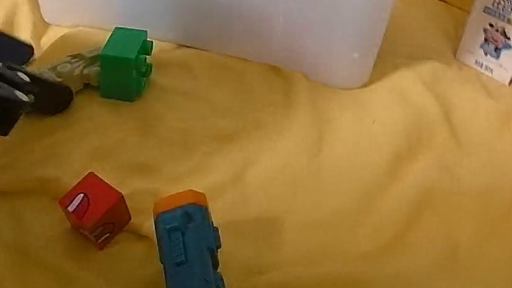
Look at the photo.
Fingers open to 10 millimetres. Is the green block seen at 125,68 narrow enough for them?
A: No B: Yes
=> A
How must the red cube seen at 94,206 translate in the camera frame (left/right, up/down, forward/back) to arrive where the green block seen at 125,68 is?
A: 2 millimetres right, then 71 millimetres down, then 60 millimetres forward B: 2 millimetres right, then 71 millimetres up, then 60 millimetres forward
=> B
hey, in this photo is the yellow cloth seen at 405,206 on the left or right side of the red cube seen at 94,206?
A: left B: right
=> B
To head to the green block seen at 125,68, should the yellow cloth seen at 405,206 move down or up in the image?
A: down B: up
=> B
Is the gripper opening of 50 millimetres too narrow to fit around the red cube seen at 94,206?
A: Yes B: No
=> B
